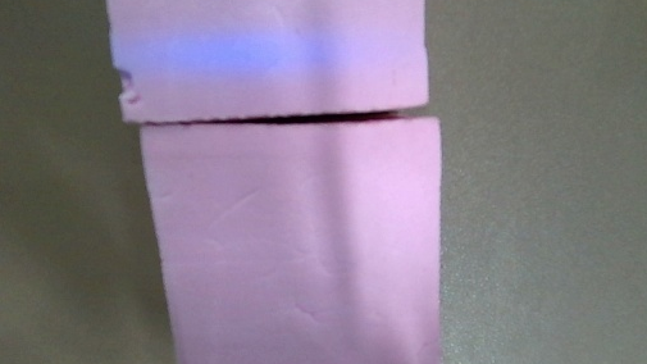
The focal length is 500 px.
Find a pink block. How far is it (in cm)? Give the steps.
Pixel: (229, 31)
Endpoints: (112, 34), (423, 27)
Apparent size = sqrt((423 - 112)^2 + (34 - 27)^2) = 311 px
Actual size: about 5.8 cm
Depth = focal length * actual size / apparent size = 500 * 5.8 / 311 = 9.3 cm
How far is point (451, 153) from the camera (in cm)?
16.1
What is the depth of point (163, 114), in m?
0.10
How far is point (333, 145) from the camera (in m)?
0.10
